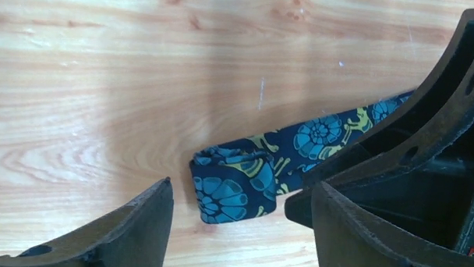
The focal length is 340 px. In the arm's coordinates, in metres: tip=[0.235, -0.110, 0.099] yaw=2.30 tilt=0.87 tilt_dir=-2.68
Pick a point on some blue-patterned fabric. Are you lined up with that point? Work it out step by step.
Blue-patterned fabric: pixel (249, 169)
Where the gripper would land if it went straight down: (212, 170)
Offset right in the image ≈ 0.022 m
Offset up in the image ≈ 0.001 m
Image right, in the arm's axes = (cos(yaw), sin(yaw)) = (cos(2.30), sin(2.30)) = (-0.666, 0.746)
Image up, in the arm's axes = (-sin(yaw), cos(yaw)) = (-0.746, -0.666)
Move = offset right * image right + offset up * image up = 0.022 * (-0.666, 0.746) + 0.001 * (-0.746, -0.666) = (-0.015, 0.016) m
Target = tip + move = (0.235, -0.110) + (-0.015, 0.016) = (0.220, -0.094) m
Distance to move = sqrt((-0.015)^2 + 0.016^2) = 0.022 m
Lined up (within 0.02 m)? 0.022 >= 0.02, so no
